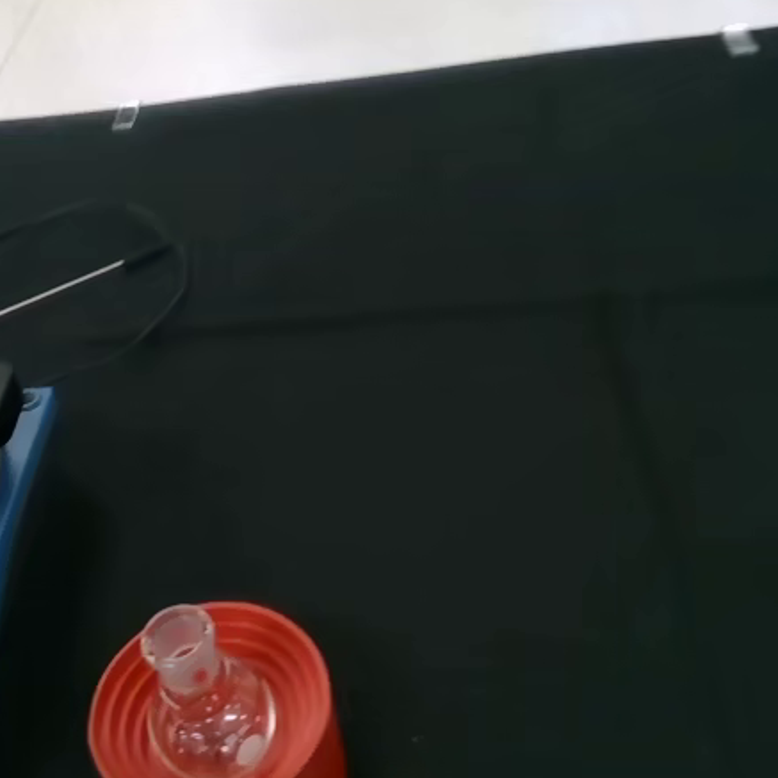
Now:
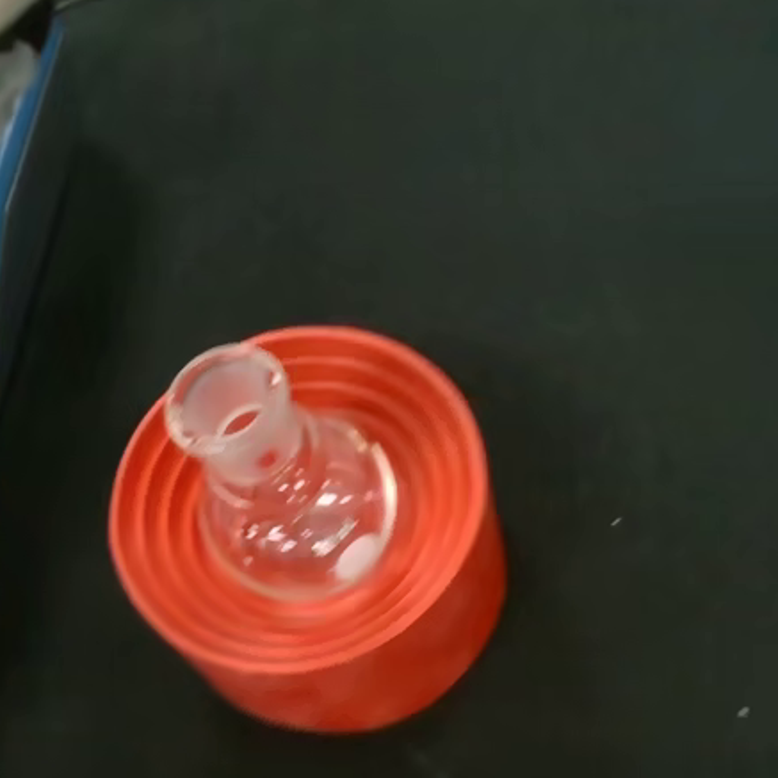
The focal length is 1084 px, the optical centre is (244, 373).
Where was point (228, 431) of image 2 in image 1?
[177, 656]
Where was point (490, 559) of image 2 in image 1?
[334, 757]
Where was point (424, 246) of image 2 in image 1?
[298, 557]
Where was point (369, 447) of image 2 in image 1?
[259, 682]
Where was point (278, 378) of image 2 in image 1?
[209, 627]
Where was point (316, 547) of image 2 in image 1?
[221, 749]
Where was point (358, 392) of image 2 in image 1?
[253, 647]
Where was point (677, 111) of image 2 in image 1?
[459, 477]
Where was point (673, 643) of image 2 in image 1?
out of view
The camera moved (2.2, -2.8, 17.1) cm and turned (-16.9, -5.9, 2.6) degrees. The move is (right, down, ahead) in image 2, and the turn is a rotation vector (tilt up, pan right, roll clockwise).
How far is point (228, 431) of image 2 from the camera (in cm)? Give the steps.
Match in image 1: (177, 656)
Lens distortion: small
With the camera's turn undone = (177, 656) rotated by (16.9, 5.9, -2.6) degrees = (295, 330)
Parallax in y = 330 - 431 = -101 px
Pixels from centre = 330 - 373 = -43 px
Depth = (focal length * move down - pixels from centre * move ahead) / parallax = (1084 * (-2.8) - (-43) * 17.1) / (-101) = (-3035.2 - (-735.3)) / (-101) = -2299.9 / (-101) = 22.8 cm
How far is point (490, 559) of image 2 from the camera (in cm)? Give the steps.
Match in image 1: (334, 757)
Lens distortion: small
With the camera's turn undone = (334, 757) rotated by (16.9, 5.9, -2.6) degrees = (450, 418)
Parallax in y = 418 - 559 = -141 px
Pixels from centre = 418 - 373 = 45 px
Depth = (focal length * move down - pixels from centre * move ahead) / parallax = (1084 * (-2.8) - 45 * 17.1) / (-141) = (-3035.2 - 769.5) / (-141) = -3804.7 / (-141) = 27.0 cm
